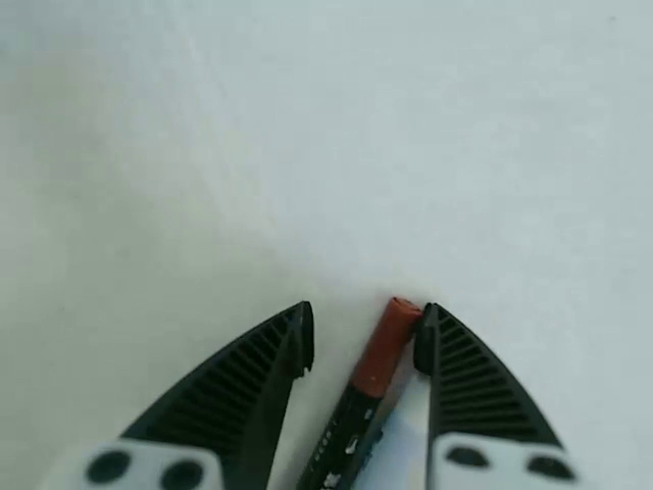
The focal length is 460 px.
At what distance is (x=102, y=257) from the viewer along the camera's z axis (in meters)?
0.15

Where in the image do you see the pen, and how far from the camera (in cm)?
(380, 358), 13.5 cm

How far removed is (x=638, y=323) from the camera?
0.440 ft

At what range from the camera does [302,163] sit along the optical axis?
0.14 metres

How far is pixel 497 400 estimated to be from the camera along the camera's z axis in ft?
0.30

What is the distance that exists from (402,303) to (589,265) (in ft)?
0.18

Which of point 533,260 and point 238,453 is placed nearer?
point 238,453

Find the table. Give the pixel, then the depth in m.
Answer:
(306, 123), 0.136 m

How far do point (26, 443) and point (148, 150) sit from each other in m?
0.12

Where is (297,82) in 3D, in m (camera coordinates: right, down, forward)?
(-0.007, -0.046, 0.135)

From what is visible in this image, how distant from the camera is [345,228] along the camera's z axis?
0.456ft

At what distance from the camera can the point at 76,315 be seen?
0.15 m

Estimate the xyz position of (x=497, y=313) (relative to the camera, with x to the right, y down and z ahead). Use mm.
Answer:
(52, 22, 138)

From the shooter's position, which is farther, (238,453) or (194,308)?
(194,308)

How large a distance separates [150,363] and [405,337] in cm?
8.6

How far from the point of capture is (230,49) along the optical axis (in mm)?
137

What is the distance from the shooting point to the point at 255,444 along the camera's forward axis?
0.09 meters
